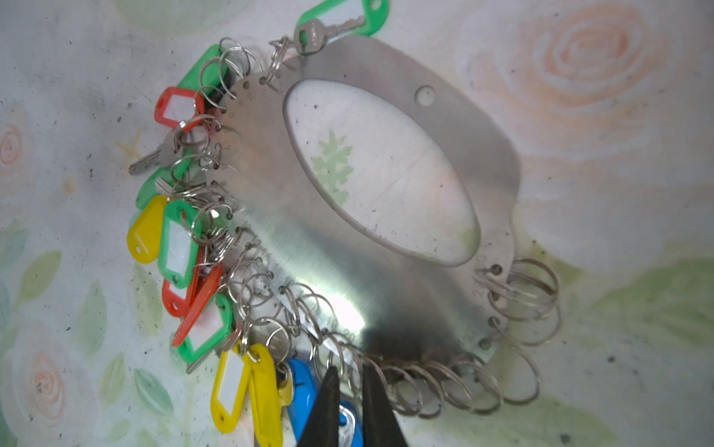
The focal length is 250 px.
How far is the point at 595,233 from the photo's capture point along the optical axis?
3.75 inches

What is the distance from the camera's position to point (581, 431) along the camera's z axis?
9.5 centimetres

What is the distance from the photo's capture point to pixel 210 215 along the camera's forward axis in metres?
0.133

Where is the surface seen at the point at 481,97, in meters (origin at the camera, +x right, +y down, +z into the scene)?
(0.056, -0.056, 0.107)

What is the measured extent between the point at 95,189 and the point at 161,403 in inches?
5.53

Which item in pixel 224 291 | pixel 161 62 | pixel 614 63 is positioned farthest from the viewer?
pixel 161 62

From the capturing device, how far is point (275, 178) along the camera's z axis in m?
0.131

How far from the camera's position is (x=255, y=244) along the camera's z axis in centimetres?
13.2

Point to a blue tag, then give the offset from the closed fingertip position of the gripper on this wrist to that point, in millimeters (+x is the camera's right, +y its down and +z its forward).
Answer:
(301,383), offset (-22, 16, 27)

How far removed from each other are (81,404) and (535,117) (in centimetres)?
31.1

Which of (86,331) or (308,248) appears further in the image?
(86,331)

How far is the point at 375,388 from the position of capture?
0.248ft

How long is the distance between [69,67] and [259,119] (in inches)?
6.71

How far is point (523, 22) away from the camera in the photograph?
0.103 m

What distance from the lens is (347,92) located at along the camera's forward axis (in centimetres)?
12.4

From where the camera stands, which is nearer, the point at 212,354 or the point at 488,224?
the point at 488,224

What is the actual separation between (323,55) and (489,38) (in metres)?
0.076

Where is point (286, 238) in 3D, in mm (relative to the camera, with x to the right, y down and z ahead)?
(-33, 1, 128)
